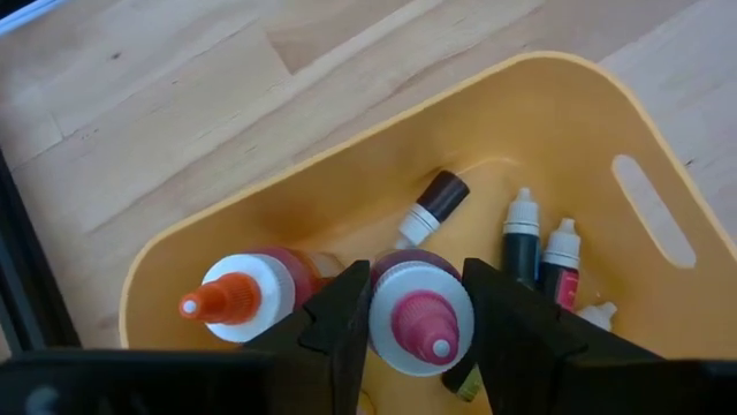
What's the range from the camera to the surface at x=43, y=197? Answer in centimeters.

about 22.9 cm

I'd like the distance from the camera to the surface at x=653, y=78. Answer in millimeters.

about 217 mm

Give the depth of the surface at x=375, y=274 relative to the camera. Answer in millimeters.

about 101 mm

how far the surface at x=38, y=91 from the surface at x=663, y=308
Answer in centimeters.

about 37.4 cm

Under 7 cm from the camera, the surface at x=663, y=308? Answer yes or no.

no

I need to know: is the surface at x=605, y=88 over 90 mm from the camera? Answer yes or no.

yes

